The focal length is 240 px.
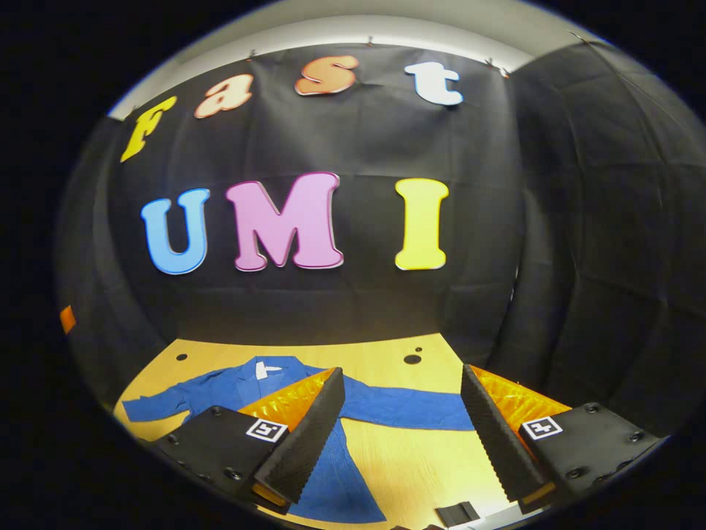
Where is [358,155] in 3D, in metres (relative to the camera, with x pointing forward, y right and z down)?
(0.648, 0.002, -0.376)

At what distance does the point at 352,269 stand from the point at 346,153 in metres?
0.404

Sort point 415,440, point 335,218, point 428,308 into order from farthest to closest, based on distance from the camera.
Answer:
point 428,308 → point 335,218 → point 415,440

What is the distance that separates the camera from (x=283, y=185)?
2.144 feet

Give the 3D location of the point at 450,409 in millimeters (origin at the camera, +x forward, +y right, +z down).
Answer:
(402, 200, 372)

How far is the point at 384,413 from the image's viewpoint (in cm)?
42.9

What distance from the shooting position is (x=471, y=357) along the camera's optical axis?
841mm

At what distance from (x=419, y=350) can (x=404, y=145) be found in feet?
2.481

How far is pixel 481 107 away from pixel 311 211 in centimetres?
79.1

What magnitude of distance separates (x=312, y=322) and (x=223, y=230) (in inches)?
17.87

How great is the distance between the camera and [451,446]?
0.947 feet

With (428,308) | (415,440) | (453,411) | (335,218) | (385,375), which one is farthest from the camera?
(428,308)

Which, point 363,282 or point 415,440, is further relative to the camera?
point 363,282

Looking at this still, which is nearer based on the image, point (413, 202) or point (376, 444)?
point (376, 444)

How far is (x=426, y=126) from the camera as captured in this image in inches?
25.12

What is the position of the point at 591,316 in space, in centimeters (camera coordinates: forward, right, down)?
(39.7, 67.7, 16.9)

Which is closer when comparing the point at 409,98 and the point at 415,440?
the point at 415,440

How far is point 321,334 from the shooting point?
2.568 feet

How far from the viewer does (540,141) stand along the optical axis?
1.790 ft

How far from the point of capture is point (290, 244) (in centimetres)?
69.0

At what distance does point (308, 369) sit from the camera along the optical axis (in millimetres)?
627

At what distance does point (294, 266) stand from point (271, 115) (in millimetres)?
577

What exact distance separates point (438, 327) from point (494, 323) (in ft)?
0.827
